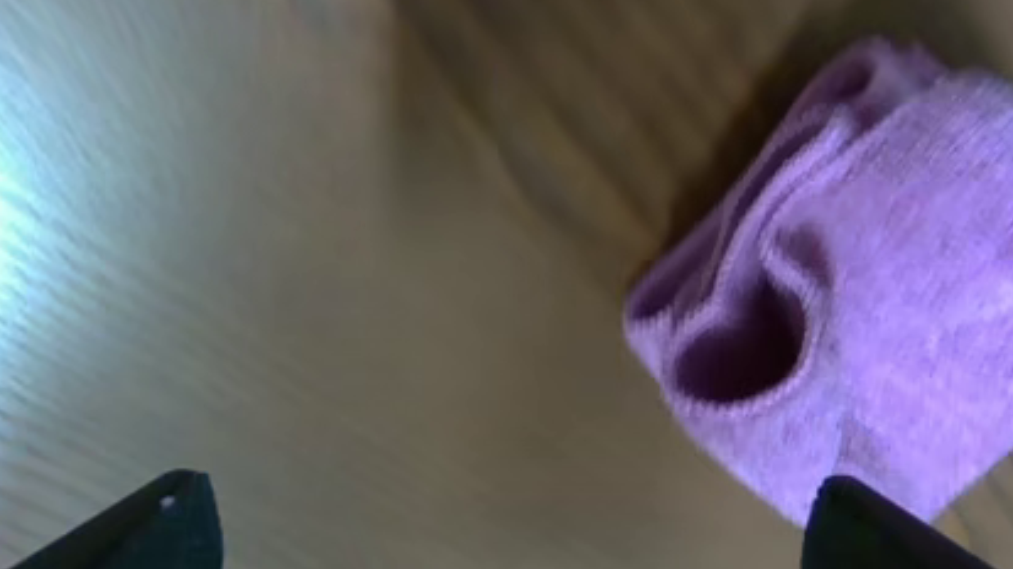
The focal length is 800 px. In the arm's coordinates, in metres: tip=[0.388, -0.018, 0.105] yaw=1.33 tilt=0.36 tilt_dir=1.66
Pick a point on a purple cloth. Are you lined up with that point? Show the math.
Purple cloth: at (908, 290)
Going straight down, the gripper lands at: (343, 218)
Error right in the picture ≈ 0.134 m
Error up in the picture ≈ -0.017 m
Picture right, in the arm's axes = (cos(yaw), sin(yaw)) = (cos(1.33), sin(1.33)) = (0.238, 0.971)
Picture up, in the arm's axes = (-sin(yaw), cos(yaw)) = (-0.971, 0.238)
Move = error right · picture right + error up · picture up = 0.134 · (0.238, 0.971) + (-0.017) · (-0.971, 0.238) = (0.048, 0.126) m
New position = tip + move = (0.388, -0.018) + (0.048, 0.126) = (0.436, 0.108) m
Distance to move = √(0.048² + 0.126²) = 0.135 m
Lined up (within 0.02 m)? 0.135 ≥ 0.02, so no
